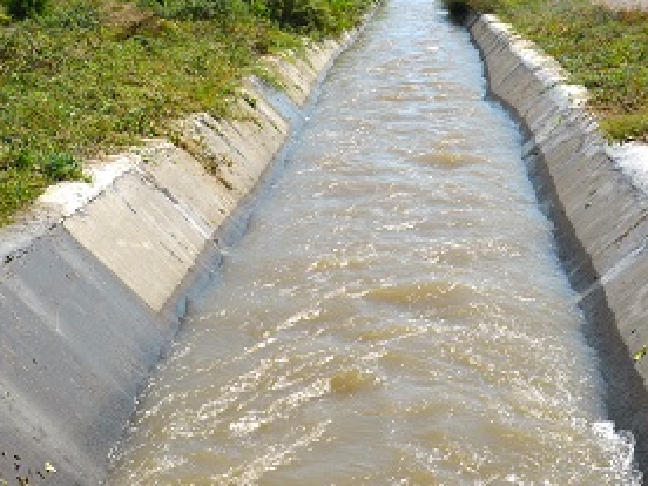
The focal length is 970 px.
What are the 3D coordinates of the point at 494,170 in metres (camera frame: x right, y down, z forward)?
(2.31, -0.99, 13.00)

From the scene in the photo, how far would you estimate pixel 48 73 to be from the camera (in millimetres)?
12557

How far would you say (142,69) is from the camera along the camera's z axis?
43.2ft

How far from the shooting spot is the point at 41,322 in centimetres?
656

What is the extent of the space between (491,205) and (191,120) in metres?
3.69

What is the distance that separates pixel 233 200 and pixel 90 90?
2.11 metres

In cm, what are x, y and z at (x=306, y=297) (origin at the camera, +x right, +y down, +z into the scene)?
(-15, 47, 866)

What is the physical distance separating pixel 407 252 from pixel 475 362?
240 cm

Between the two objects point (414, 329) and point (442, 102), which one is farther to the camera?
point (442, 102)

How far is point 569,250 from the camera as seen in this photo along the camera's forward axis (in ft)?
31.6

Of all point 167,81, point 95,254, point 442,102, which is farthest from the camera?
point 442,102

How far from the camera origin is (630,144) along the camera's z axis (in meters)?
10.1

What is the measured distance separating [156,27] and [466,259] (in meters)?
10.2

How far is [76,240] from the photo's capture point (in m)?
7.60

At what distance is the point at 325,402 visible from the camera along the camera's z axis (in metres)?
6.83

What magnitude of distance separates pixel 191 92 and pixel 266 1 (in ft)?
37.1

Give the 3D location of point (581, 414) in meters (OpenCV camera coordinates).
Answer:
(1.78, 1.19, 6.67)

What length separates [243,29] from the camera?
19380 millimetres

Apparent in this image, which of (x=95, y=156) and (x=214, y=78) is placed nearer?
(x=95, y=156)

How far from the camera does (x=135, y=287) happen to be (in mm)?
8061

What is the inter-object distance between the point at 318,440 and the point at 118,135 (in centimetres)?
472

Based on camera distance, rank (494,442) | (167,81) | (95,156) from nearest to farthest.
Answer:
(494,442) < (95,156) < (167,81)
